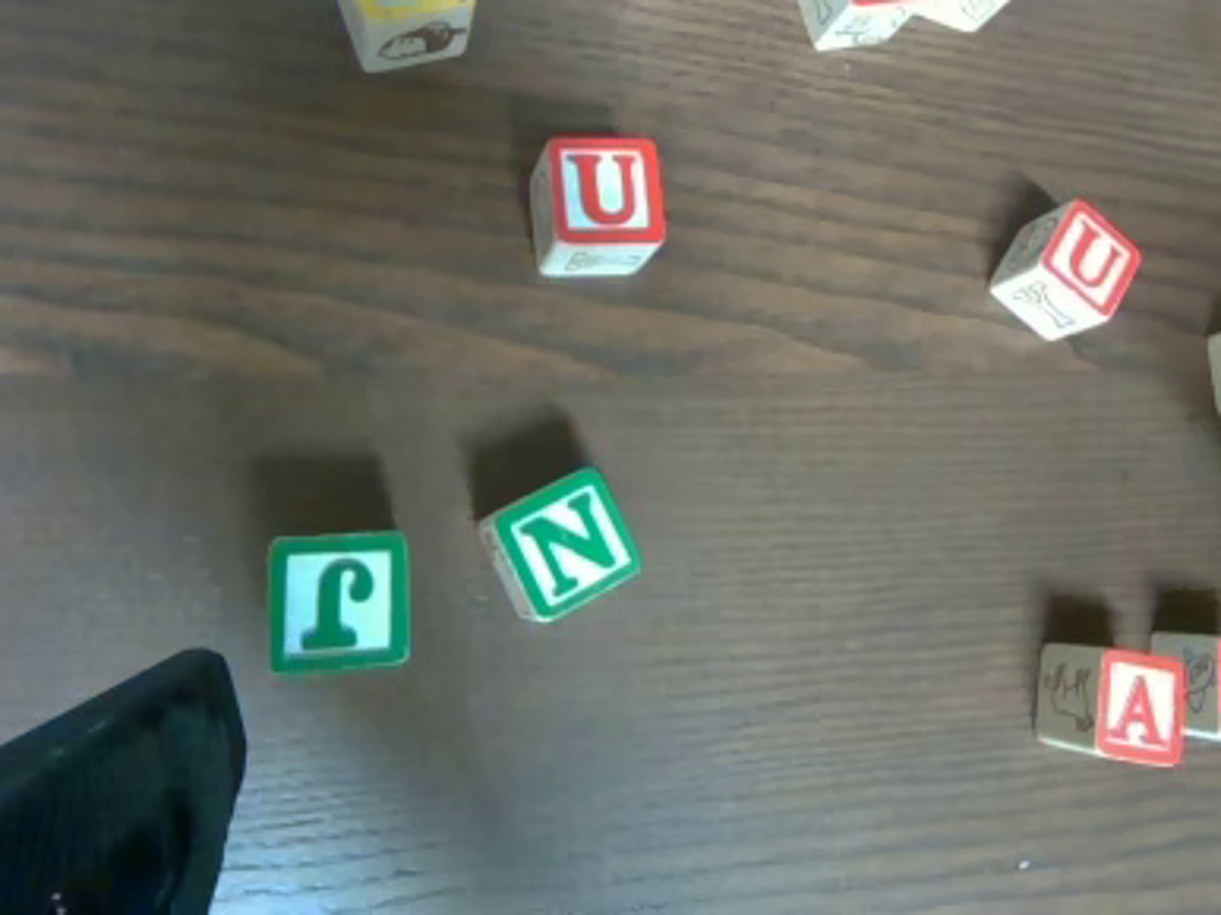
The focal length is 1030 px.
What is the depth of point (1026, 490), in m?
0.34
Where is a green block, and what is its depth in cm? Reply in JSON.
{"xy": [563, 541], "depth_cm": 25.2}
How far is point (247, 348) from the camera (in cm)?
26.6
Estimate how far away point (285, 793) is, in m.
0.25
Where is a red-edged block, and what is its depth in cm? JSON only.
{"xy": [1143, 689], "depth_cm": 29.9}
